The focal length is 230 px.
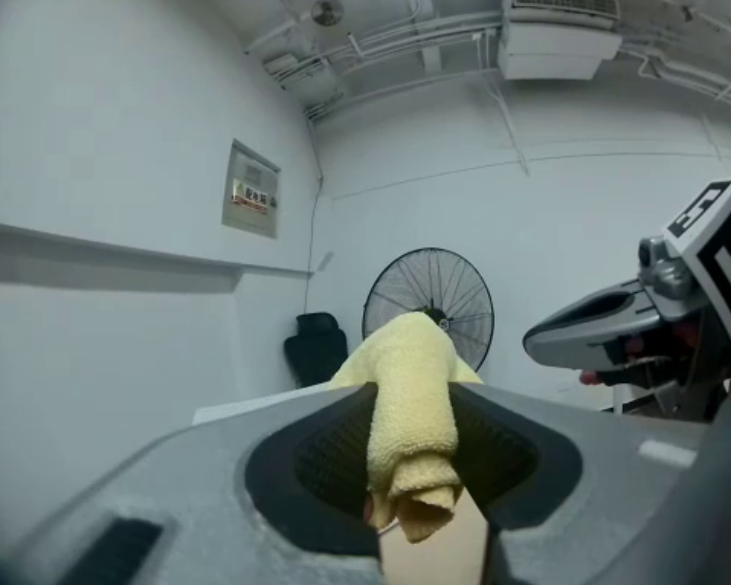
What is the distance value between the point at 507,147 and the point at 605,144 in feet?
2.93

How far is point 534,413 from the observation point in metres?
0.06

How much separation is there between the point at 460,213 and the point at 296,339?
1489 millimetres

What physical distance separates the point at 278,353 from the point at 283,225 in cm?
89.6

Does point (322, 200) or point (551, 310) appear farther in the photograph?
point (322, 200)

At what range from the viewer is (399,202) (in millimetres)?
1730

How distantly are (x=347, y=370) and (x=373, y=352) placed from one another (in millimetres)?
23

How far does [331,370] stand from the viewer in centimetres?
165.4

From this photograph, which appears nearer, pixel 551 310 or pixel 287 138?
pixel 551 310

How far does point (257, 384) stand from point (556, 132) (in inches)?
113.02

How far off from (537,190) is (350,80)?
195.4cm

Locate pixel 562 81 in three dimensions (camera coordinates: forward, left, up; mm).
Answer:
(1073, -1666, 1895)

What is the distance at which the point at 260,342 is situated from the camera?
1449 millimetres

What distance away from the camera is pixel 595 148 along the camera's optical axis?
3.447 feet

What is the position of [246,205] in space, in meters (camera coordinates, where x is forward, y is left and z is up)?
(1.341, 0.756, 0.522)

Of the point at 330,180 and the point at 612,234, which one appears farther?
the point at 330,180

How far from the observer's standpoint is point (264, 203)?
1.48 m

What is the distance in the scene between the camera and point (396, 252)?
173.9cm

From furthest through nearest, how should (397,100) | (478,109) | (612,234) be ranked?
(397,100) > (478,109) > (612,234)

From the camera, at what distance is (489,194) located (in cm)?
144.8

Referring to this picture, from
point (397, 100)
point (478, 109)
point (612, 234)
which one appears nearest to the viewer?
point (612, 234)

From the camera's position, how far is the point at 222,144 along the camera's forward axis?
43.46 inches

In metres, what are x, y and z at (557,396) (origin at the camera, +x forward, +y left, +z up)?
(1.236, -1.335, -0.796)
